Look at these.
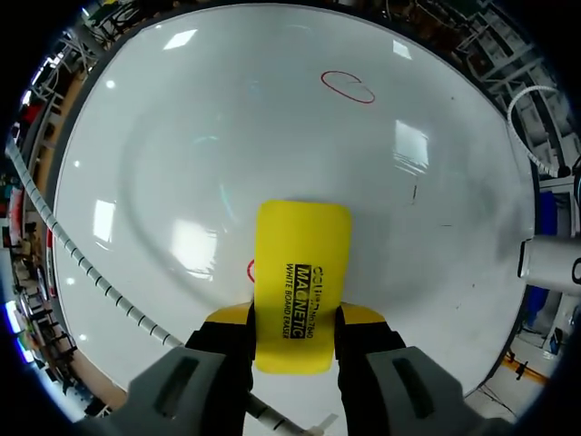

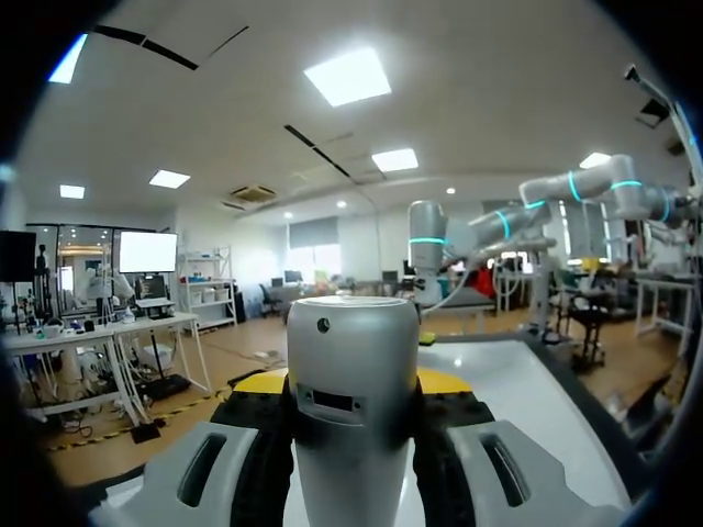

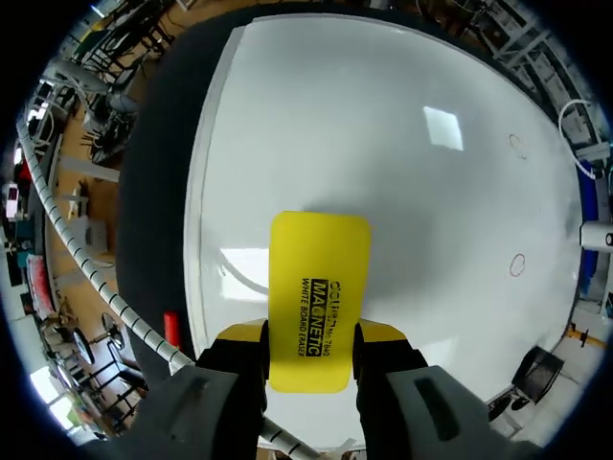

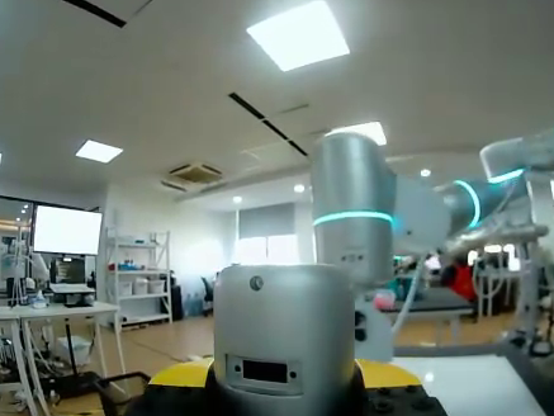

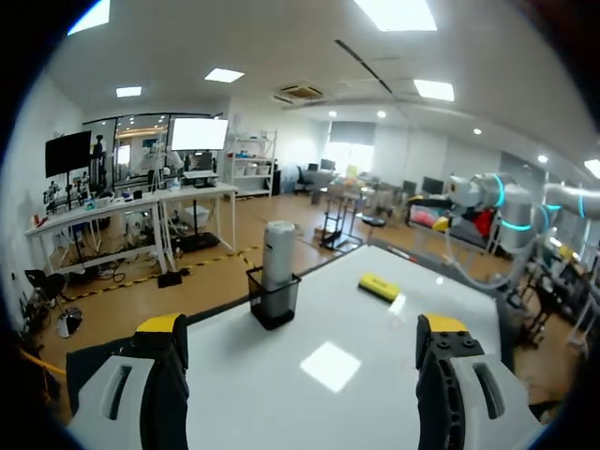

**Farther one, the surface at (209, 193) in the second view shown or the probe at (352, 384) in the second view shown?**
the surface at (209, 193) in the second view shown

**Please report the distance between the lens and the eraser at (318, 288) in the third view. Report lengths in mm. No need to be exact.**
88 mm

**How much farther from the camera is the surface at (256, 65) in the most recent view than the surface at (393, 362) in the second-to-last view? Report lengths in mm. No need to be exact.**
1740 mm

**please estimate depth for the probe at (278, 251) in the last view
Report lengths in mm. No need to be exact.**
308 mm

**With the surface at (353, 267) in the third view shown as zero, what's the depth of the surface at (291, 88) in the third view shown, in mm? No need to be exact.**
56 mm

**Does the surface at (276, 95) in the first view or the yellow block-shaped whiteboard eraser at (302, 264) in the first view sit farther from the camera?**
the surface at (276, 95) in the first view

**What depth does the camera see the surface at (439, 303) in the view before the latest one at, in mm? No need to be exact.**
1363 mm

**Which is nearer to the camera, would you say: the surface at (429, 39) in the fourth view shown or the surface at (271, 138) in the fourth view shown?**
the surface at (429, 39) in the fourth view shown

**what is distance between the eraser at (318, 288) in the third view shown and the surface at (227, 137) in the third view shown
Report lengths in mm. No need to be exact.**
143 mm

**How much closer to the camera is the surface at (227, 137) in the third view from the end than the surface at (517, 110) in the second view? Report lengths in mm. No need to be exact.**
1471 mm

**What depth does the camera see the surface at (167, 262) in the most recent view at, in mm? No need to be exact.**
1709 mm

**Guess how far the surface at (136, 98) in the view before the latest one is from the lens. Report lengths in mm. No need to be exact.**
2276 mm

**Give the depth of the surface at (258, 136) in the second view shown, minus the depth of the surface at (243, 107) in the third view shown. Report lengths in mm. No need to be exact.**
2063 mm

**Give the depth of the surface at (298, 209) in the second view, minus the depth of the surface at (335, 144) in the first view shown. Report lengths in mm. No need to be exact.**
4850 mm

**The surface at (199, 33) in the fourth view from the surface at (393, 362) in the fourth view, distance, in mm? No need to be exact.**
2211 mm

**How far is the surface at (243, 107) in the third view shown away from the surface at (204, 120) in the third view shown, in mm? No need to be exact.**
40 mm

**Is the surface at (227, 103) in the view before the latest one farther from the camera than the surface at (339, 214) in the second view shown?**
no

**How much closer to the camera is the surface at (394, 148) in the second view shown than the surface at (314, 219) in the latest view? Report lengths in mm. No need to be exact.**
890 mm

